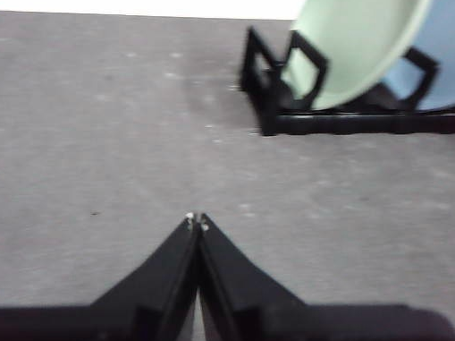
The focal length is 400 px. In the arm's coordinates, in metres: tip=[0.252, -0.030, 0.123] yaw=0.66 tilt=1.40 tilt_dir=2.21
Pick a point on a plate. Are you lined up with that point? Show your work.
Plate: at (362, 15)
Going straight down, the gripper lands: below the image
Offset right in the image ~ 0.181 m
Offset up in the image ~ 0.349 m
Image right, in the arm's axes = (cos(yaw), sin(yaw)) = (cos(0.66), sin(0.66)) = (0.790, 0.613)
Image up, in the arm's axes = (-sin(yaw), cos(yaw)) = (-0.613, 0.790)
Move = offset right * image right + offset up * image up = 0.181 * (0.790, 0.613) + 0.349 * (-0.613, 0.790) = (-0.071, 0.387) m
Target = tip + move = (0.252, -0.030) + (-0.071, 0.387) = (0.181, 0.357) m
Distance to move = sqrt((-0.071)**2 + 0.387**2) = 0.393 m
Lined up (within 0.02 m)? 0.393 >= 0.02, so no
